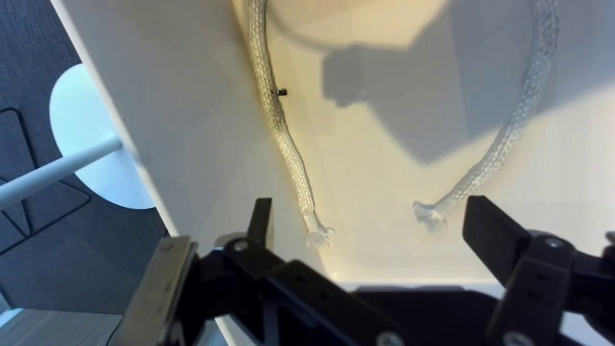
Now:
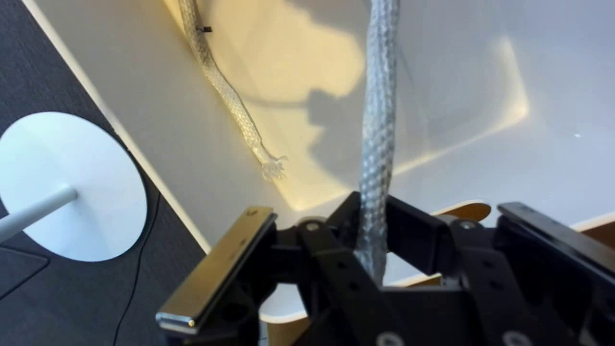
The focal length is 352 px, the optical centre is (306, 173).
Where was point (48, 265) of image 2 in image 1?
[89, 202]
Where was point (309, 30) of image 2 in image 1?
[388, 123]
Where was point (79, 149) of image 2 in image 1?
hidden
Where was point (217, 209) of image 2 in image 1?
hidden
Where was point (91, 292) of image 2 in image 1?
[123, 234]
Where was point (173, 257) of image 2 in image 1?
hidden
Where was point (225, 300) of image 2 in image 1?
on the gripper
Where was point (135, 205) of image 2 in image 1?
hidden
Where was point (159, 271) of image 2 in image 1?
hidden
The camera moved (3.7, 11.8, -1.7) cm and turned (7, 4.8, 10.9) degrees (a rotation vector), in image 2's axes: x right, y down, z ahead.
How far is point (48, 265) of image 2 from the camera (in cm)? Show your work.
Same point in image 1: (89, 202)
Lens distortion: small
With the camera's turn undone = (89, 202) rotated by (-7, -4.8, -10.9) degrees = (54, 296)
Shift in y = 296 − 265 = 31 px
Pixels from centre = 296 − 173 = 123 px
Depth = (focal length × move down − pixels from centre × move ahead) / shift = (352 × 11.8 − 123 × (-1.7)) / 31 = (4153.6 − (-209.1)) / 31 = 4362.7 / 31 = 140.7 cm
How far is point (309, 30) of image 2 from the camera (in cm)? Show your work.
Same point in image 1: (388, 123)
Lens distortion: small
With the camera's turn undone = (388, 123) rotated by (-7, -4.8, -10.9) degrees = (350, 155)
Shift in y = 155 − 30 = 125 px
Pixels from centre = 155 − 173 = -18 px
Depth = (focal length × move down − pixels from centre × move ahead) / shift = (352 × 11.8 − (-18) × (-1.7)) / 125 = (4153.6 − 30.6) / 125 = 4123 / 125 = 33.0 cm
